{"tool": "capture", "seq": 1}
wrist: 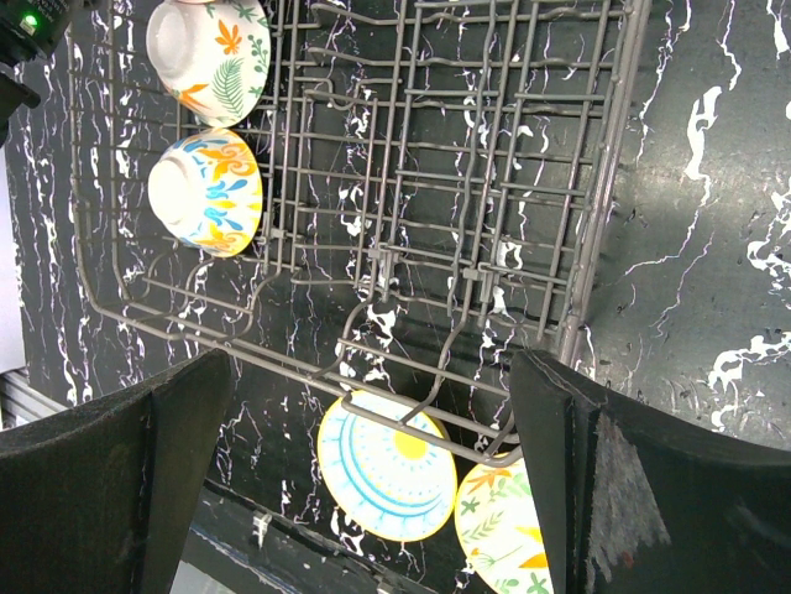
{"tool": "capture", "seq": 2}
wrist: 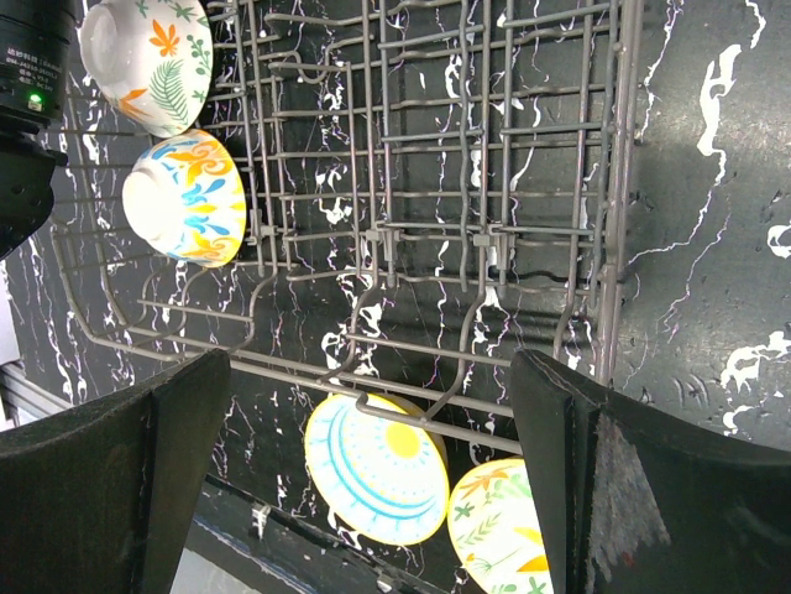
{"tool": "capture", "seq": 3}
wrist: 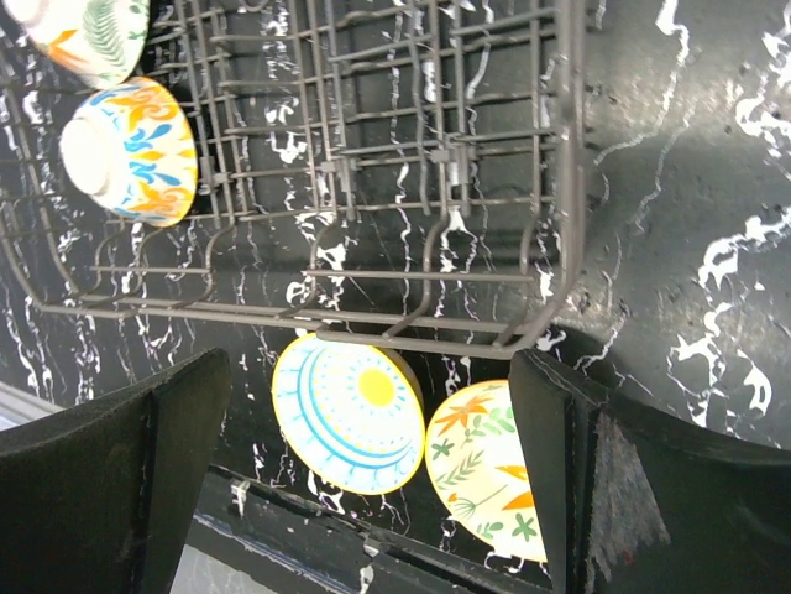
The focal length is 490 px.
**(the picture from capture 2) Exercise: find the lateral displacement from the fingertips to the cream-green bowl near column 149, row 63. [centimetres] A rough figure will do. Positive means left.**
17

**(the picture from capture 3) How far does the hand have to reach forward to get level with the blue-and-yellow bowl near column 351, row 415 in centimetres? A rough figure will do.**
9

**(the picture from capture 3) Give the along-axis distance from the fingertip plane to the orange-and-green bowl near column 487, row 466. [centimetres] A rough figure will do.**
4

